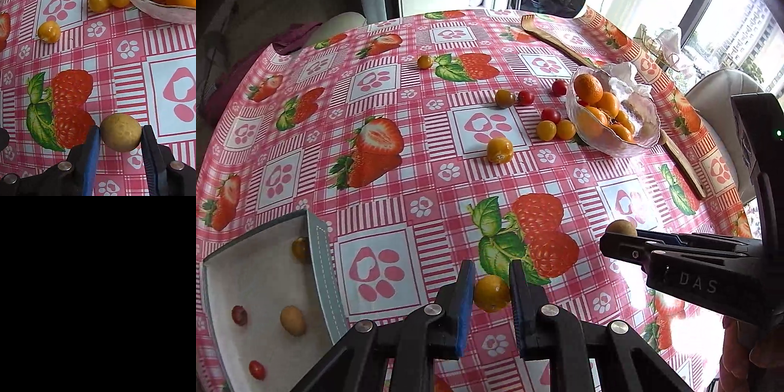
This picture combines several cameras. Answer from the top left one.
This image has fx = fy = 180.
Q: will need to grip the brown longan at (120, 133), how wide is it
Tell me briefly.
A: That'd be about 26 mm.
